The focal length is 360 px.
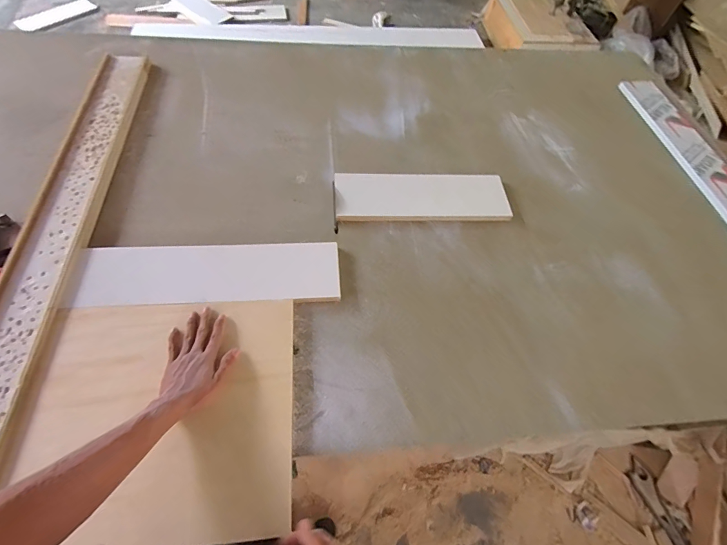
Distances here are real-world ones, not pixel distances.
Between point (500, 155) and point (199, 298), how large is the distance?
0.790 m

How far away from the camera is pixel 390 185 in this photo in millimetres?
871

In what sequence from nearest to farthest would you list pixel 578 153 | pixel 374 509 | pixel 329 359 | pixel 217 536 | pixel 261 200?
pixel 217 536 → pixel 329 359 → pixel 261 200 → pixel 578 153 → pixel 374 509

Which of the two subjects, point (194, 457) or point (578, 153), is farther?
point (578, 153)

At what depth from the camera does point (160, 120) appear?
3.027 feet

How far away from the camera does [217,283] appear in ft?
2.319

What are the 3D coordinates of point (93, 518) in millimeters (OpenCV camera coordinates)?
(-364, 333, 491)

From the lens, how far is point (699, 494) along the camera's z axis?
1.141 m

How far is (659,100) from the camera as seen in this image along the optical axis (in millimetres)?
1092

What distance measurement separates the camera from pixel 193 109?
0.948m

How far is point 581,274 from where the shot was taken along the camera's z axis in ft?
2.605

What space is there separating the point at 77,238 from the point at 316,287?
0.492m

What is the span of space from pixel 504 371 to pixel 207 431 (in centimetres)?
51.0

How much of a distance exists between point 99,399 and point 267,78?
88.3 cm

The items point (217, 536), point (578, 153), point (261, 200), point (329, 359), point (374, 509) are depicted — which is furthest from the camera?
point (374, 509)

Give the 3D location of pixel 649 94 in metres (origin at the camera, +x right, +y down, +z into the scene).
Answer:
(0.870, -0.541, 1.103)

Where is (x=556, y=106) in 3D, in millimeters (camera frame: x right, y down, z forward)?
(565, -486, 1064)

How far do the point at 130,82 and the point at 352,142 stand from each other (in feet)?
1.970

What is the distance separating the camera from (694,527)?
1.157 m

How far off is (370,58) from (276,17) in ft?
5.718

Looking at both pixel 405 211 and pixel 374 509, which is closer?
pixel 405 211

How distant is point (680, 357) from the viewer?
0.661 metres

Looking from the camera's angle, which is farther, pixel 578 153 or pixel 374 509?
pixel 374 509
